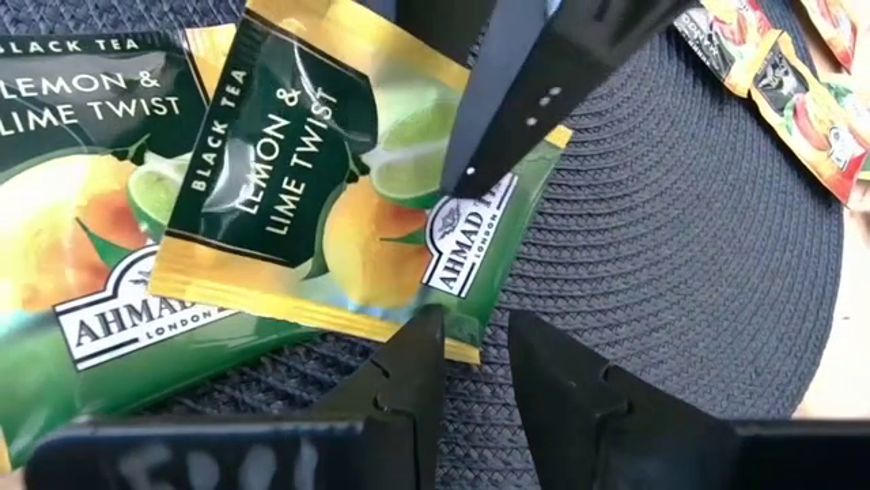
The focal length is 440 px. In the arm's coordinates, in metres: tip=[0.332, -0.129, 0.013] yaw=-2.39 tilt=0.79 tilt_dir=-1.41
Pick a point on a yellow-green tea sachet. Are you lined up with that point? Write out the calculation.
Yellow-green tea sachet: pixel (318, 238)
Spot straight below the gripper: (476, 326)
Gap right in the picture ≈ -0.041 m
Gap up in the picture ≈ 0.016 m
Picture right, in the arm's axes = (cos(yaw), sin(yaw)) = (cos(-2.39), sin(-2.39)) = (-0.731, -0.683)
Picture up, in the arm's axes = (-sin(yaw), cos(yaw)) = (0.683, -0.731)
Move = gap right · picture right + gap up · picture up = -0.041 · (-0.731, -0.683) + 0.016 · (0.683, -0.731) = (0.041, 0.016) m
Goal = tip + move = (0.332, -0.129) + (0.041, 0.016) = (0.373, -0.113) m
Length of the move = √(0.041² + 0.016²) = 0.044 m
Lined up (within 0.02 m)? 0.044 ≥ 0.02, so no
